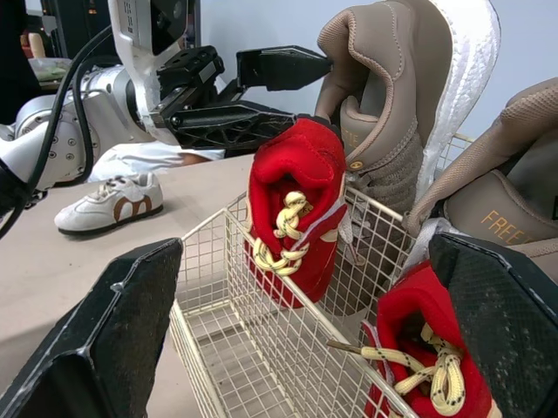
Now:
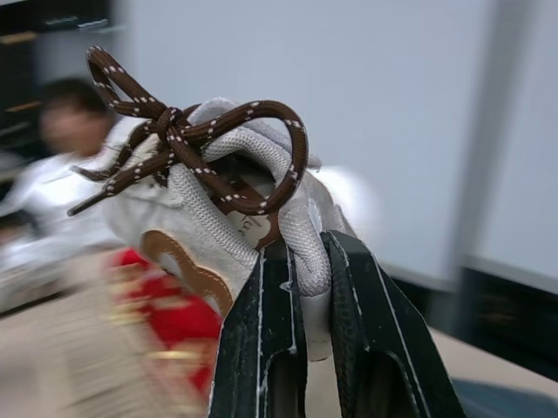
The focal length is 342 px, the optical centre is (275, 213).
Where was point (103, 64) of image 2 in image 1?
moved
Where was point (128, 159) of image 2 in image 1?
moved
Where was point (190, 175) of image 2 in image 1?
moved
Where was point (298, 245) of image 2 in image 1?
moved
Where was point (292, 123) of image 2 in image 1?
moved
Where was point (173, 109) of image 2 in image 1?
moved
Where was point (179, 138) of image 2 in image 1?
moved
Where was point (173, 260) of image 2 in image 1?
moved
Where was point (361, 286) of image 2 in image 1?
on the gripper
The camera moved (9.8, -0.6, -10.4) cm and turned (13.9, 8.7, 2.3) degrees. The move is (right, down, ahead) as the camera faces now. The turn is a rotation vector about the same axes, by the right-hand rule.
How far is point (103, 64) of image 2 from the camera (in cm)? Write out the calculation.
Match in image 1: it moved, so can't triangulate
Depth ≈ 10.2 cm
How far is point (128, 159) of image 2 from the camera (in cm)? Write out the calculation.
Match in image 1: it moved, so can't triangulate
Depth ≈ 12.9 cm
